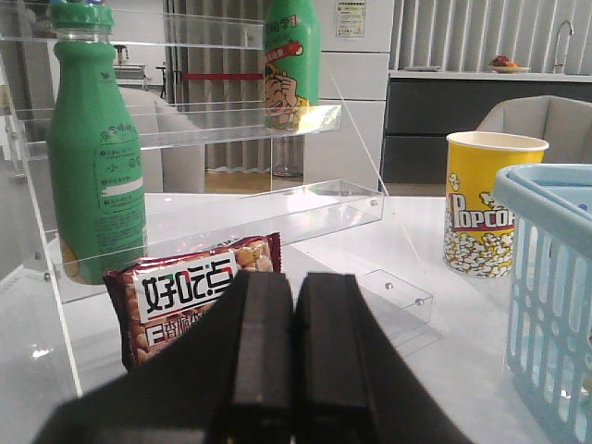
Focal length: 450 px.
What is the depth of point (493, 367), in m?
0.430
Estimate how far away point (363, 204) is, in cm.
51.5
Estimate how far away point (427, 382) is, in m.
0.409
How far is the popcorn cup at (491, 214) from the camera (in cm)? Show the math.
Actual span ~ 19.7 cm
Opposite edges: (486, 276), (498, 134)
Span in pixels = sqrt((498 - 486)**2 + (276 - 134)**2) = 143 px
Depth = focal length * actual span / span in pixels = 450 * 19.7 / 143 = 62.0 cm
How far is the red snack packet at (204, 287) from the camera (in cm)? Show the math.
Actual span ~ 13.7 cm
Opposite edges: (118, 321), (280, 259)
Span in pixels = sqrt((280 - 118)**2 + (321 - 259)**2) = 173 px
Depth = focal length * actual span / span in pixels = 450 * 13.7 / 173 = 35.6 cm
